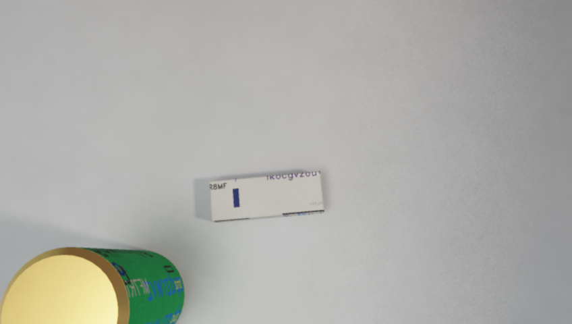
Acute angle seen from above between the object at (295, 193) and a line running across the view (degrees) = 5
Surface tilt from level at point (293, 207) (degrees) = 0
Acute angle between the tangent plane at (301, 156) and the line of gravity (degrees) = 90
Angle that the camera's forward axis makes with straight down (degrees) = 12
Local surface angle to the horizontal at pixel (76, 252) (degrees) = 45
